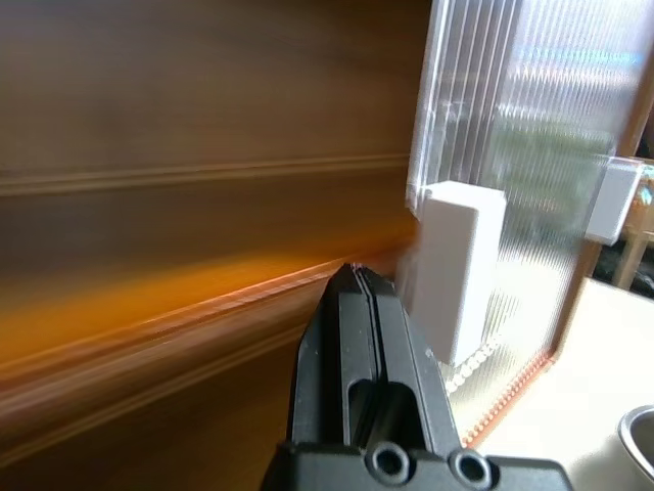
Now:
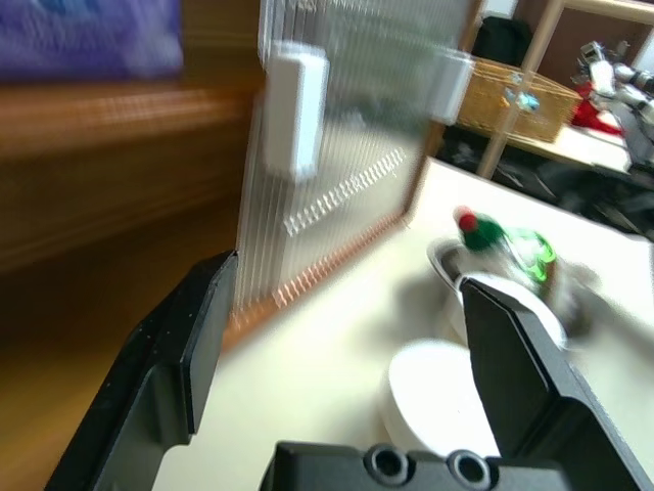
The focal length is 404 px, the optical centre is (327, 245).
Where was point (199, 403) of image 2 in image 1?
on the gripper
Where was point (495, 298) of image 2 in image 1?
on the gripper
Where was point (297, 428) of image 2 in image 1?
out of view
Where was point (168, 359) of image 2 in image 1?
on the gripper
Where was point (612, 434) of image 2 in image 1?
on the gripper
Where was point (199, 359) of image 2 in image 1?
on the gripper
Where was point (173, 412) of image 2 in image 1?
on the gripper
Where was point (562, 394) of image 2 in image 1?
on the gripper
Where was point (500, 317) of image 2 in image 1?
on the gripper
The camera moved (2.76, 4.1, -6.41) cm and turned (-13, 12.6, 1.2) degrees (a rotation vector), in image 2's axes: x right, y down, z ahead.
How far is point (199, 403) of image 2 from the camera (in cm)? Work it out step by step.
Match in image 1: it moves with the camera, so can't triangulate
Estimated depth ~ 8.0 cm
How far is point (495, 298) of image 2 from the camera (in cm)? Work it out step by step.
Match in image 1: it moves with the camera, so can't triangulate
Estimated depth ~ 9.7 cm
